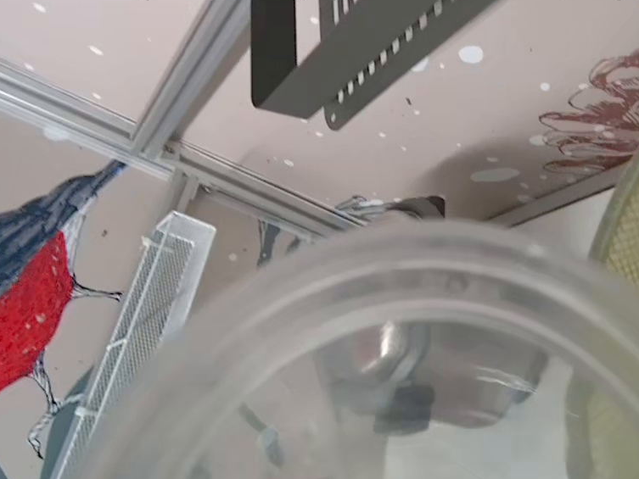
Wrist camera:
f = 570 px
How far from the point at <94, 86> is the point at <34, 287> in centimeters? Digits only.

22.8

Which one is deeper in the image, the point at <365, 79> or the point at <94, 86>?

point at <94, 86>

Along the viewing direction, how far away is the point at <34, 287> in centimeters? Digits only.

72.7

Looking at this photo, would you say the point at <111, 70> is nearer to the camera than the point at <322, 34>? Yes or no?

no

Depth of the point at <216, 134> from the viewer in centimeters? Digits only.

76.2

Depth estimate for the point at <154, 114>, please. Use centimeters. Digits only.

68.4

